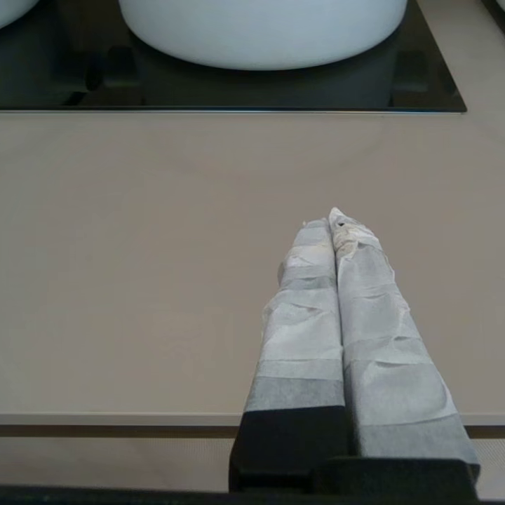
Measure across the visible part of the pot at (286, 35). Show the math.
Physical size ≈ 25.6 cm
Opposite edges: (137, 35), (389, 35)
Size in the image = 389 - 137 = 252 px
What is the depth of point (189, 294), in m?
0.279
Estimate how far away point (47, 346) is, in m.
0.256
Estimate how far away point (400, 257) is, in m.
0.298
